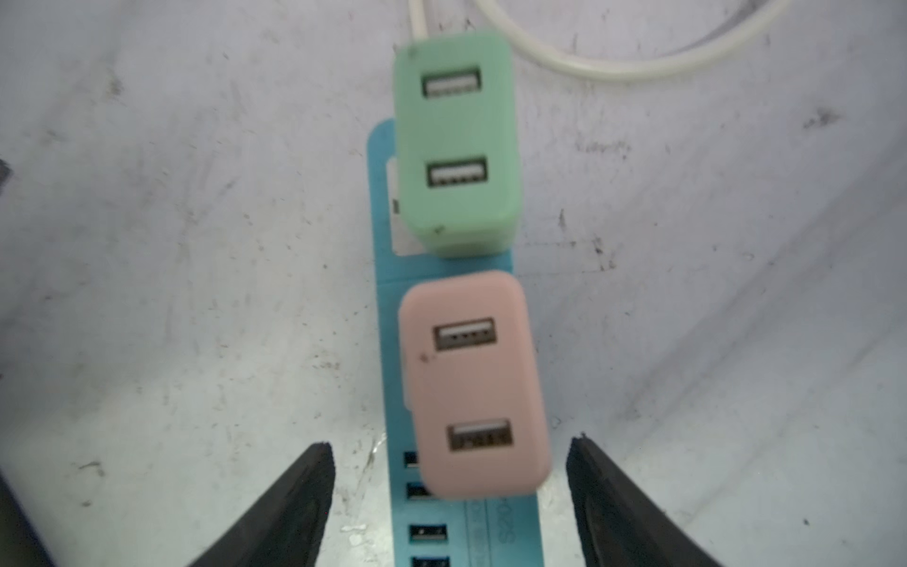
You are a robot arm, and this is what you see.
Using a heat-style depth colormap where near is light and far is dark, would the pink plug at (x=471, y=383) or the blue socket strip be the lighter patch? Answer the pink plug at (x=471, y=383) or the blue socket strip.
the pink plug
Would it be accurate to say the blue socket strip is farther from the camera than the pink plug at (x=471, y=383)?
yes
